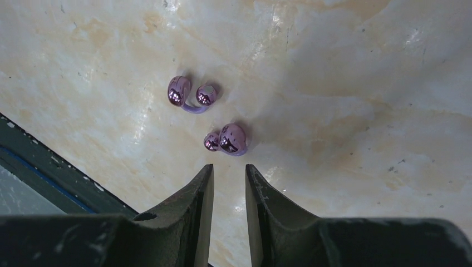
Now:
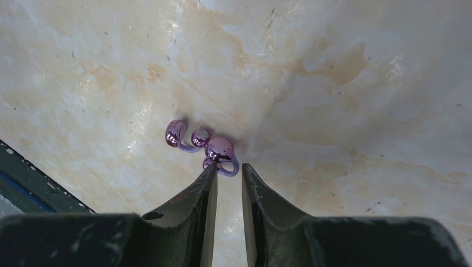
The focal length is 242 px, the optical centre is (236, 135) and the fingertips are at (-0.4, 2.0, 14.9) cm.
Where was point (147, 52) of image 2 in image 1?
out of view
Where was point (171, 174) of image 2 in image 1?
[175, 140]
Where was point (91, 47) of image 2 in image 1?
out of view
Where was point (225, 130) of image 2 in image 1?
[231, 85]
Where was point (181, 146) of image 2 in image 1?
[185, 106]
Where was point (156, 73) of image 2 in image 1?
[153, 23]
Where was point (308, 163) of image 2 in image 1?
[324, 119]
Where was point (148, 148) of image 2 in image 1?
[150, 112]
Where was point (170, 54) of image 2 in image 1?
out of view
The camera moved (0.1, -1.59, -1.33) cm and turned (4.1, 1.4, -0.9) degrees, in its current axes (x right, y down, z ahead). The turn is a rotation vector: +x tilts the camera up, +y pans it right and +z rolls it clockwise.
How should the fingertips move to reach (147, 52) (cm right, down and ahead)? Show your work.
Same point in image 1: out of view, so can't triangulate
Depth by eye ≈ 15.1 cm
Right of the camera = (x - centre x) * depth / focal length = (147 - 236) * 15.1 / 242 = -5.6 cm
Down from the camera = (y - centre y) * depth / focal length = (52 - 135) * 15.1 / 242 = -5.2 cm
Offset = (right, down, depth) - fingertips = (-5.6, -5.2, 15.1) - (-0.4, 2.0, 14.9) = (-5.2, -7.2, 0.2) cm
Between the fingers? no
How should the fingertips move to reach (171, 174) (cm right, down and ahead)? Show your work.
Same point in image 1: (175, 140)
Lens distortion: small
With the camera's turn undone = (175, 140) rotated by (-4.1, -1.4, 0.9) degrees = (168, 156)
Parallax in y = 156 - 174 = -18 px
Pixels from centre = 156 - 135 = 21 px
Depth = (focal length * move down - pixels from centre * move ahead) / parallax = (242 * (-1.59) - 21 * (-1.33)) / (-18) = (-384.78 - (-27.93)) / (-18) = -356.85 / (-18) = 19.8 cm
Right of the camera = (x - centre x) * depth / focal length = (171 - 236) * 19.8 / 242 = -5.3 cm
Down from the camera = (y - centre y) * depth / focal length = (174 - 135) * 19.8 / 242 = 3.2 cm
Offset = (right, down, depth) - fingertips = (-5.3, 3.2, 19.8) - (-0.4, 2.0, 14.9) = (-4.9, 1.2, 4.9) cm
Between the fingers? no
